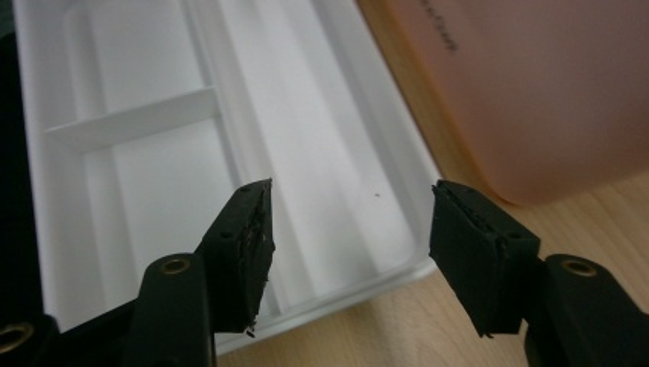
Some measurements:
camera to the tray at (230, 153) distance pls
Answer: 17.3 cm
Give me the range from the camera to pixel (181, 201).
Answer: 16.4 cm
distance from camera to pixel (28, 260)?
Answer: 15.7 cm
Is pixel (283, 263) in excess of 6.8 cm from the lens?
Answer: Yes
